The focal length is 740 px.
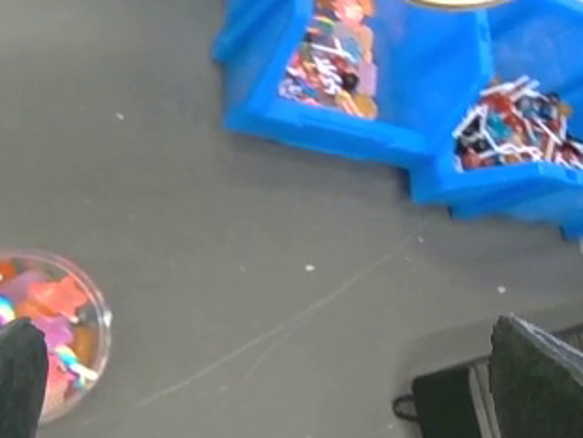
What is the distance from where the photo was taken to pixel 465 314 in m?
0.571

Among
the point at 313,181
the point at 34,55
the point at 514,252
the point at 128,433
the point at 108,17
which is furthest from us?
the point at 514,252

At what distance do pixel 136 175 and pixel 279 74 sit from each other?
10.7 cm

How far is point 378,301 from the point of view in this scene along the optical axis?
1.735 ft

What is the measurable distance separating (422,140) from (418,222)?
0.261ft

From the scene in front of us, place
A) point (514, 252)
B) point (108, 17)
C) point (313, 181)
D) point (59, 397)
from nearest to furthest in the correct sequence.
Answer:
point (59, 397)
point (108, 17)
point (313, 181)
point (514, 252)

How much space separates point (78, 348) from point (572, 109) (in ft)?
1.720

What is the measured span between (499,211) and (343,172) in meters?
0.131

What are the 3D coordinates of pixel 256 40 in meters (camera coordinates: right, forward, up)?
(-0.022, 0.463, 0.111)

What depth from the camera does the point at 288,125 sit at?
46.8cm

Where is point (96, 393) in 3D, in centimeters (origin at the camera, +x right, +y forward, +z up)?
(-10.8, 40.6, -9.7)

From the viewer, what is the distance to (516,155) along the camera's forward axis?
62.4cm

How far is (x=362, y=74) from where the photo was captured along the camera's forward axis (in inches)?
22.09

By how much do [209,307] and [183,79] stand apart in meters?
0.152

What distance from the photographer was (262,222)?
494 millimetres

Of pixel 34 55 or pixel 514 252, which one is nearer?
pixel 34 55

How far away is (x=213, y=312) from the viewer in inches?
18.00

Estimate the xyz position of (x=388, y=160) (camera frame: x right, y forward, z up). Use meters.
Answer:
(0.069, 0.532, 0.042)

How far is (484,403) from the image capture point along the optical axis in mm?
479

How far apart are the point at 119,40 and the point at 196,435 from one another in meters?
0.251

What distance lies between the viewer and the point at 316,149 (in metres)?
0.510

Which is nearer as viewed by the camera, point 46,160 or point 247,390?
point 46,160
